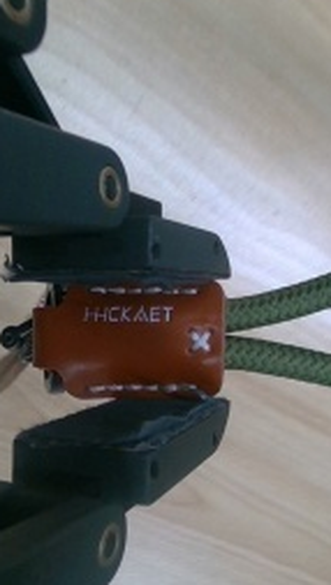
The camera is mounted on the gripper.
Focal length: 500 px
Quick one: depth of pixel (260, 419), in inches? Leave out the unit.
9.1
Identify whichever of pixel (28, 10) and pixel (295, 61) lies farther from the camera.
pixel (295, 61)
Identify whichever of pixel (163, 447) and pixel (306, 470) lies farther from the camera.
pixel (306, 470)
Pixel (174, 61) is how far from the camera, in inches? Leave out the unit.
8.2
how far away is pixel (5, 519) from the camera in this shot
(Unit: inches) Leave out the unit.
2.9
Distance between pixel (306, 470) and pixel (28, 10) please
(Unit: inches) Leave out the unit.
9.1
